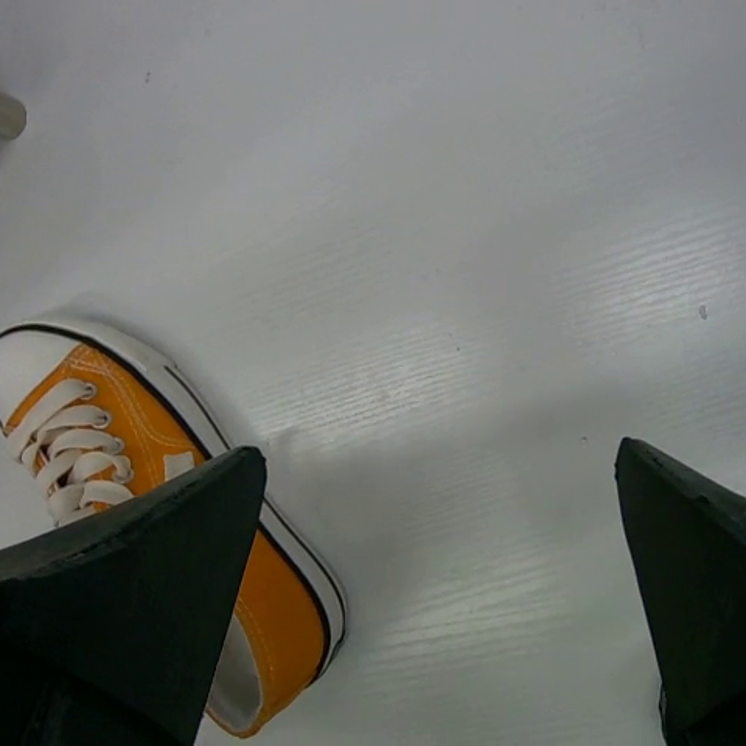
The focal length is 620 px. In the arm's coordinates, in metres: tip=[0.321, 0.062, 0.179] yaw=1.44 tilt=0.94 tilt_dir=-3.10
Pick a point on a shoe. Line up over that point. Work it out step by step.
Shoe: at (103, 418)
Going straight down, the gripper lands at: (525, 430)
Offset right in the image ≈ -0.204 m
Offset up in the image ≈ 0.008 m
Image right, in the arm's axes = (cos(yaw), sin(yaw)) = (cos(1.44), sin(1.44)) = (0.130, 0.991)
Image up, in the arm's axes = (-sin(yaw), cos(yaw)) = (-0.991, 0.130)
Move = offset right × image right + offset up × image up = -0.204 × (0.130, 0.991) + 0.008 × (-0.991, 0.130) = (-0.034, -0.201) m
New position = tip + move = (0.321, 0.062) + (-0.034, -0.201) = (0.287, -0.139) m
Length of the move = √((-0.034)² + (-0.201)²) = 0.204 m
Lined up to begin with (within 0.02 m)? 0.204 ≥ 0.02, so no
